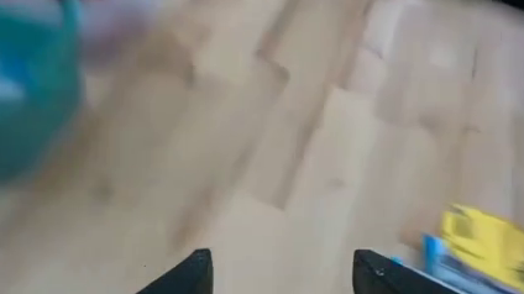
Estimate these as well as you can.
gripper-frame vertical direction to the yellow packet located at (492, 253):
down
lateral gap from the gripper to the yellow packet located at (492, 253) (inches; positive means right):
6.7
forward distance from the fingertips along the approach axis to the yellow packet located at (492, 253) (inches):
6.5
